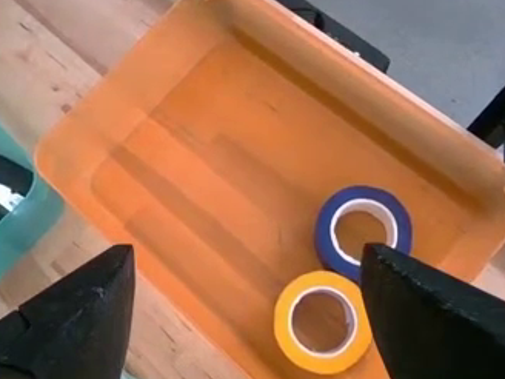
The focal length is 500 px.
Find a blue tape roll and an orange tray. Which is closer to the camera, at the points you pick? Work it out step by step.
Blue tape roll: pixel (364, 227), depth: about 34.7 cm
Orange tray: pixel (170, 148), depth: about 38.7 cm
Depths: 34.7 < 38.7
Answer: blue tape roll
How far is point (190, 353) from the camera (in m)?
0.342
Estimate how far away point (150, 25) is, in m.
0.425
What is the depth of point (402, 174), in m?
0.352
